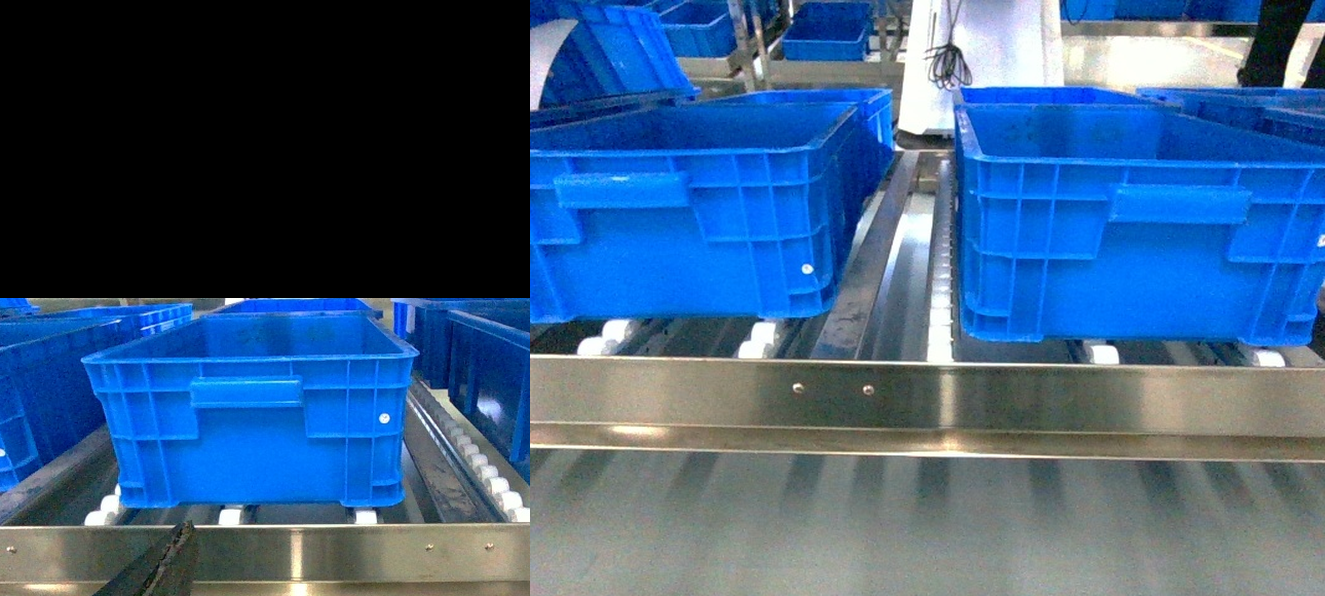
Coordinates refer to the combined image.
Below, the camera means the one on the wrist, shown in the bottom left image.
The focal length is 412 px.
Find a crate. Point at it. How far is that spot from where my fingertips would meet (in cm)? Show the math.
Where the fingertips would meet: pixel (349, 558), depth ~ 10.1 cm
Crate: pixel (250, 410), depth ~ 39.0 cm
Ahead = object depth - fingertip depth = 39.0 - 10.1 = 28.9 cm
Right of the fingertips ~ -6.8 cm
Down from the fingertips ~ -7.5 cm
Distance = sqrt(ahead**2 + right**2 + down**2) = sqrt(28.9**2 + (-6.8)**2 + (-7.5)**2) = 30.6 cm
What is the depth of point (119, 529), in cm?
38.1
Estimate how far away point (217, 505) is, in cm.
44.7
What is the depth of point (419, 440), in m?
0.57
